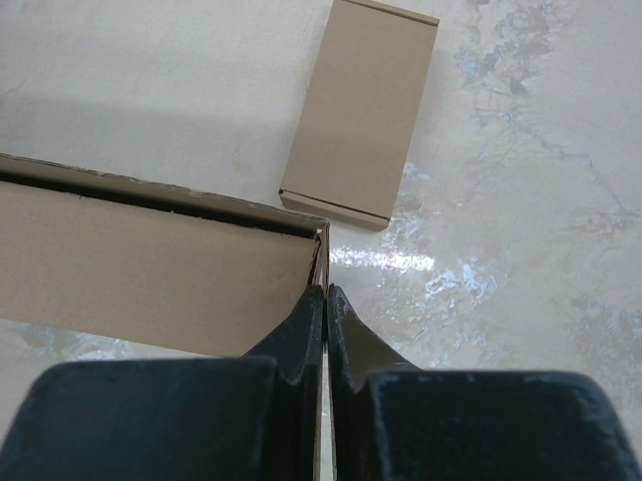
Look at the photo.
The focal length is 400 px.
The paper box @ (151, 265) lies at a distance from the point at (335, 313) of about 0.098 m.
Comparing the point at (602, 193) with the point at (42, 262), the nearer to the camera is the point at (42, 262).
The camera sees the point at (335, 313) at a depth of 0.112 m.
From the camera's viewpoint, the closer of the paper box @ (151, 265) and the point at (397, 279) is the paper box @ (151, 265).
Looking through the camera, the point at (117, 313) is about 0.171 m away.
